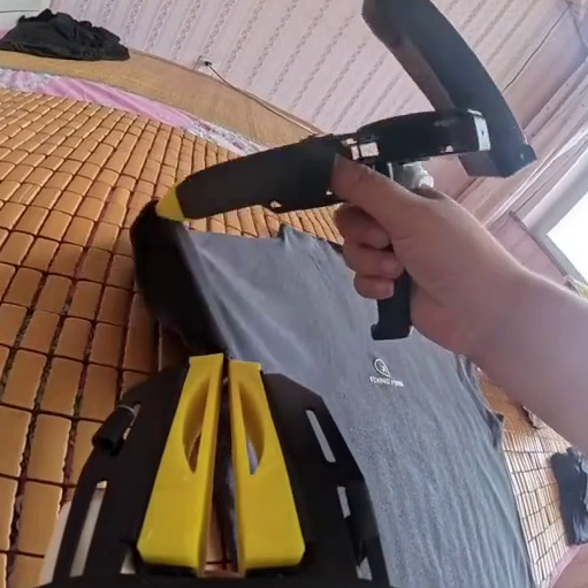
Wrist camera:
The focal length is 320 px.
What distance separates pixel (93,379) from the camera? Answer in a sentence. It's roughly 6 inches from the lens.
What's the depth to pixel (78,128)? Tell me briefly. Roughly 15 inches from the viewpoint.
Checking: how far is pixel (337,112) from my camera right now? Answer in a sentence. It's about 61 inches away.
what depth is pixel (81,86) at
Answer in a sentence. I'd say 20 inches.
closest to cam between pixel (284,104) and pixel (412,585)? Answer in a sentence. That would be pixel (412,585).
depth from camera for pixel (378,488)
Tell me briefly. Roughly 9 inches from the viewpoint.
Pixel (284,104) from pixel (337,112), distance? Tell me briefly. approx 11 inches
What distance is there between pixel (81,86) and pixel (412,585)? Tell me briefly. Around 36 inches, point to point.
